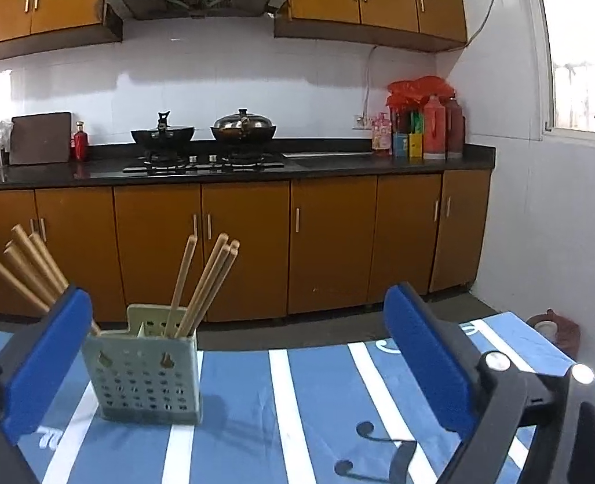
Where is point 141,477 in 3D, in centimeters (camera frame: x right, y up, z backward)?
(-15.1, -26.5, -29.7)

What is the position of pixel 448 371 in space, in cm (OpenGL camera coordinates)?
(3.9, -3.4, -8.2)

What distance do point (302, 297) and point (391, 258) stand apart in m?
0.487

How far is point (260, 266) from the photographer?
5.272ft

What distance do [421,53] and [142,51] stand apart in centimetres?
178.3

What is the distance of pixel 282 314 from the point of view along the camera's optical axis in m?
1.729

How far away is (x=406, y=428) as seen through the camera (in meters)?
0.399

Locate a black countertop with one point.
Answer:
[102, 168]

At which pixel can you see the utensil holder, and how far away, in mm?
[148, 383], 358 mm

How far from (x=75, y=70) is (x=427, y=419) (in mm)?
2194

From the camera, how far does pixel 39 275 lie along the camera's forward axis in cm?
27.3

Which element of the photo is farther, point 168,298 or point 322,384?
point 168,298

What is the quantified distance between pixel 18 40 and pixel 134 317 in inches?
70.18

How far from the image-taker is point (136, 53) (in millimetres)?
1635

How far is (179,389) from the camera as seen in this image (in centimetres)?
37.2

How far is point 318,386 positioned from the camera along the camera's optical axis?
483 mm

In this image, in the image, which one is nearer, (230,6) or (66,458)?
(66,458)

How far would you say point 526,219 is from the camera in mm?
1577

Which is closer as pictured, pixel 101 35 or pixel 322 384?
pixel 322 384

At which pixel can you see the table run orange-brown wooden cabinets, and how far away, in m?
[154, 241], 1.444 m

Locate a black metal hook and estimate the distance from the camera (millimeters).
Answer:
(400, 463), 345 millimeters
